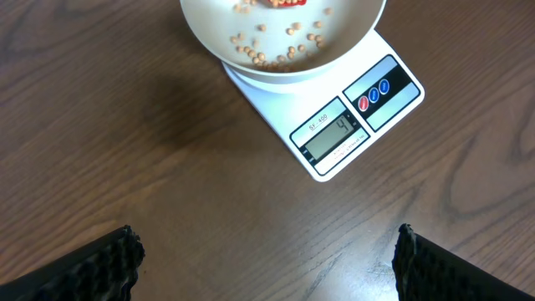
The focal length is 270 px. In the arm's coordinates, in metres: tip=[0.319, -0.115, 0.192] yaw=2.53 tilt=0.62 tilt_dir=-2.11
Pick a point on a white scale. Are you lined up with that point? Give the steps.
White scale: pixel (329, 113)
Where the gripper would land if lowered vertically: (277, 211)
Gap right in the image ≈ 0.055 m
Gap up in the image ≈ 0.103 m
Image right, in the arm's axes = (cos(yaw), sin(yaw)) = (cos(2.53), sin(2.53)) = (-0.819, 0.574)
Image up, in the arm's axes = (-sin(yaw), cos(yaw)) = (-0.574, -0.819)
Move = gap right × image right + gap up × image up = 0.055 × (-0.819, 0.574) + 0.103 × (-0.574, -0.819) = (-0.104, -0.053) m
Goal = tip + move = (0.319, -0.115) + (-0.104, -0.053) = (0.215, -0.168) m
Length of the move = √((-0.104)² + (-0.053)²) = 0.117 m
Lined up (within 0.02 m)? 0.117 ≥ 0.02, so no
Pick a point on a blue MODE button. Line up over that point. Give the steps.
Blue MODE button: pixel (383, 84)
Where the gripper would land if lowered vertically: (277, 211)
Gap right in the image ≈ 0.113 m
Gap up in the image ≈ 0.135 m
Image right, in the arm's axes = (cos(yaw), sin(yaw)) = (cos(2.53), sin(2.53)) = (-0.819, 0.574)
Image up, in the arm's axes = (-sin(yaw), cos(yaw)) = (-0.574, -0.819)
Move = gap right × image right + gap up × image up = 0.113 × (-0.819, 0.574) + 0.135 × (-0.574, -0.819) = (-0.170, -0.046) m
Goal = tip + move = (0.319, -0.115) + (-0.170, -0.046) = (0.149, -0.161) m
Length of the move = √((-0.170)² + (-0.046)²) = 0.176 m
Lined up before moving (within 0.02 m)? 0.176 ≥ 0.02, so no
